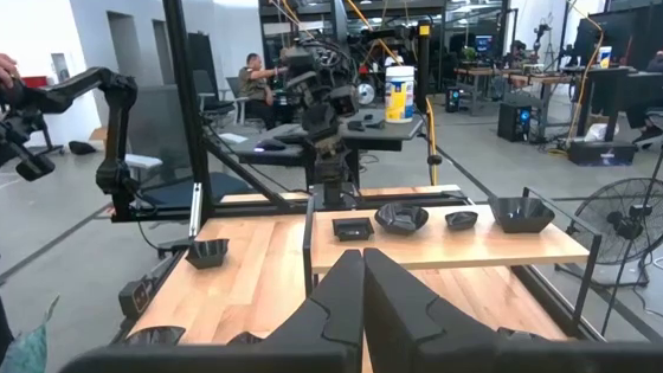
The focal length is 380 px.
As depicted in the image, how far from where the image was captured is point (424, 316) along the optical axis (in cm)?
6.6

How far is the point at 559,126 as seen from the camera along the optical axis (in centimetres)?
475.5

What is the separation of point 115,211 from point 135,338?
0.590 meters

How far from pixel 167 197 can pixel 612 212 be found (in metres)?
2.208

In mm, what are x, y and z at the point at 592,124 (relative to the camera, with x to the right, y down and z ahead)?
(2557, -601, 3778)

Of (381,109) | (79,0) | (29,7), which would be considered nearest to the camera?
(381,109)

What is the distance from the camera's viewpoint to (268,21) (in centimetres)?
508.7

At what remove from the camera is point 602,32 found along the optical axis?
3.659 metres

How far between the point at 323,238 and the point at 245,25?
17.220ft

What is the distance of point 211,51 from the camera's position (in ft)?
17.603

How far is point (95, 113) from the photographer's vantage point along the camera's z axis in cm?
475.0

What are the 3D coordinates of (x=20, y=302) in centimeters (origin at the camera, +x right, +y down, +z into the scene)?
(-179.6, 67.1, 215.9)

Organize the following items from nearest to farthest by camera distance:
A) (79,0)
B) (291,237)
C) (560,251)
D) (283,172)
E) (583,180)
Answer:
(560,251)
(291,237)
(283,172)
(583,180)
(79,0)

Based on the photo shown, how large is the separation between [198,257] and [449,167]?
3.565m

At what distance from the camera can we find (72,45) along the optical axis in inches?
197.60

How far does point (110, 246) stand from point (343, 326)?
3.166 m

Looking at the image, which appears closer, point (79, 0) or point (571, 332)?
point (571, 332)

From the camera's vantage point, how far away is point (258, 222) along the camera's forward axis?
1.036 metres

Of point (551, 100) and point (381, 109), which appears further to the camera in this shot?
point (551, 100)

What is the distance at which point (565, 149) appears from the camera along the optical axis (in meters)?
4.116

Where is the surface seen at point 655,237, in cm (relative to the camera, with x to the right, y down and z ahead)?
(173.8, 27.4, 205.0)

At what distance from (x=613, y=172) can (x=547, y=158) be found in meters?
0.667

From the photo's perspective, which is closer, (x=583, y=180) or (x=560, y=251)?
(x=560, y=251)
